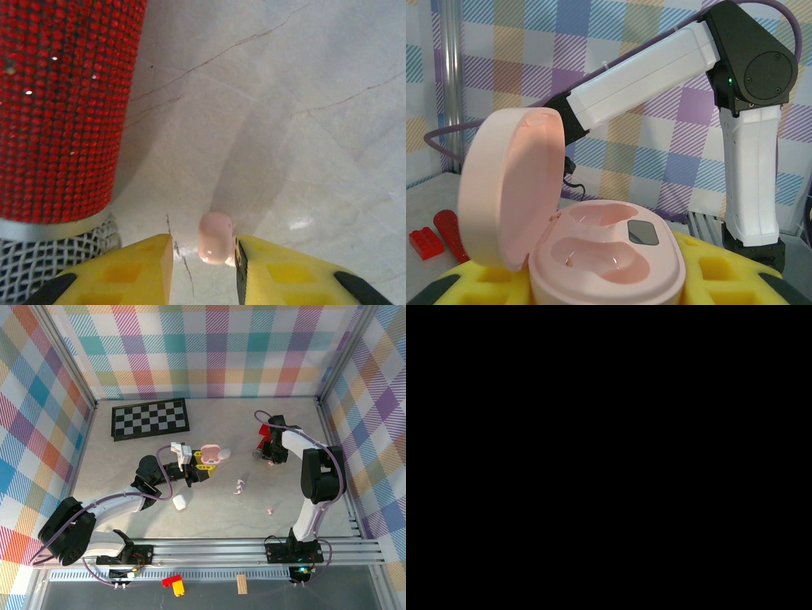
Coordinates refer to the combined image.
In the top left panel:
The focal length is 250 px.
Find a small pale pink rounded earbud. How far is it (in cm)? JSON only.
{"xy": [215, 239], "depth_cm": 10.2}
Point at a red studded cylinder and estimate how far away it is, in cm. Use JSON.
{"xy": [63, 108], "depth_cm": 6.5}
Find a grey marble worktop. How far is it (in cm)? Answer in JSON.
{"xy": [304, 95], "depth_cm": 9.4}
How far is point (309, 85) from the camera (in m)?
0.093
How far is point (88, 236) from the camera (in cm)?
8.0
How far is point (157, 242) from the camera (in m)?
0.081
